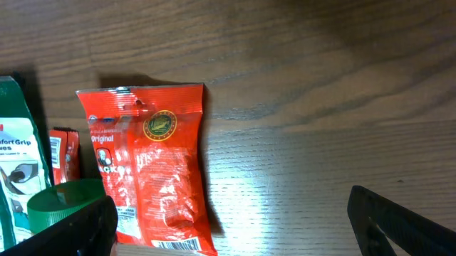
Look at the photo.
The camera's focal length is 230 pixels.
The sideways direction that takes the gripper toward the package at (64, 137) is left.
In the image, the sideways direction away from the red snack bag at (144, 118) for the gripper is right.
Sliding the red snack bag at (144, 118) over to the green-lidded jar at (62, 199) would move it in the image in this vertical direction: down.
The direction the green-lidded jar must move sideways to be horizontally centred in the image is right.
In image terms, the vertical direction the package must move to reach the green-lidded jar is down.
